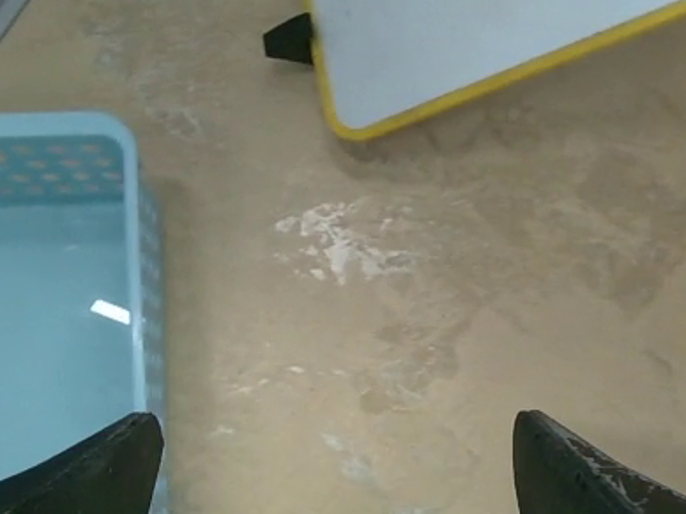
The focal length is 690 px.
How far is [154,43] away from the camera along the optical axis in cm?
40.1

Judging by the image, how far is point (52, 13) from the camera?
1.323 ft

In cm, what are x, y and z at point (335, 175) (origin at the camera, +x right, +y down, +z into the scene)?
(-0.4, -4.4, 38.6)

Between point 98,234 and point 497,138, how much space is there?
226mm

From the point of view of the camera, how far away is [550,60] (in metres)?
0.307

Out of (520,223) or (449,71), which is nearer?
(449,71)

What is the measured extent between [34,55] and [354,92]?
0.184 meters

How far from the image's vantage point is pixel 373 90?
0.351 meters

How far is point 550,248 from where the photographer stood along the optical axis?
0.380m

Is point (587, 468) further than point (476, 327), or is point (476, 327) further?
point (476, 327)

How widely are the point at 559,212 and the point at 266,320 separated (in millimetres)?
174

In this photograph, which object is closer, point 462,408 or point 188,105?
point 462,408

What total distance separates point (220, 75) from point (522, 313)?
21.4cm

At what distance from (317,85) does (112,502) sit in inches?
12.27

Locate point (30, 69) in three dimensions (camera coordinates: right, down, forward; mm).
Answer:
(-173, -103, 396)

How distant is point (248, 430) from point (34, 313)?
12.7 centimetres

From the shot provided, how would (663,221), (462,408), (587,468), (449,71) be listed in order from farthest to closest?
(663,221) → (462,408) → (449,71) → (587,468)

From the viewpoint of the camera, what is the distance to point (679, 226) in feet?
1.263

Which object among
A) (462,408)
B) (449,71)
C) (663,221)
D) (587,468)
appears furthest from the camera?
(663,221)

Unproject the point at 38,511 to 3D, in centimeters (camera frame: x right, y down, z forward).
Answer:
(-4.1, 3.4, 9.2)

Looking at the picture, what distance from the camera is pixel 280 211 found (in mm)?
381

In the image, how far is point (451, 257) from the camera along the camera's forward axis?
37.8 centimetres

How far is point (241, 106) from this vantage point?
393 mm
